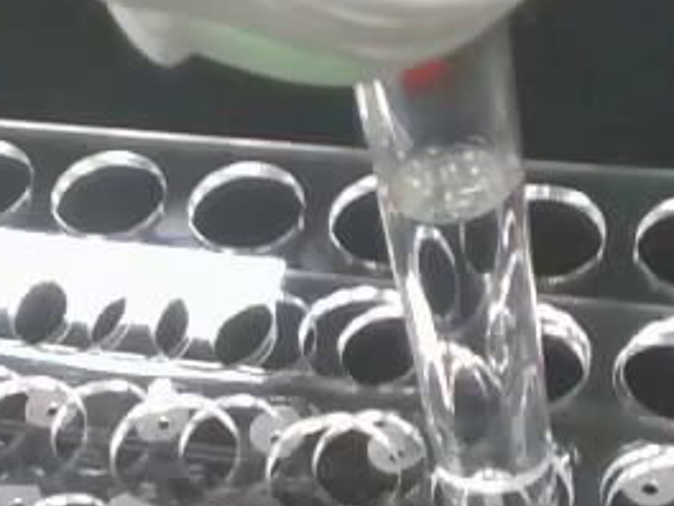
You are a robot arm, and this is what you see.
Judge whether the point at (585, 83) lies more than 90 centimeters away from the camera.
Nope.
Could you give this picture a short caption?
A tube of clear liquid is held at a transparent rack full of round holes.
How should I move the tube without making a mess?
Keep it upright and move slowly.
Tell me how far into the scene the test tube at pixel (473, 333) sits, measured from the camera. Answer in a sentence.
The depth is 20.2 centimeters.
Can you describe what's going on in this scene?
A clear tube partly filled with colorless liquid is tilted slightly at a transparent rack with rows of round holes. A pale, whitish gripper tip with a hint of green is at the top of the view. The background is dark, and a bright white reflection shows on the left of the rack.
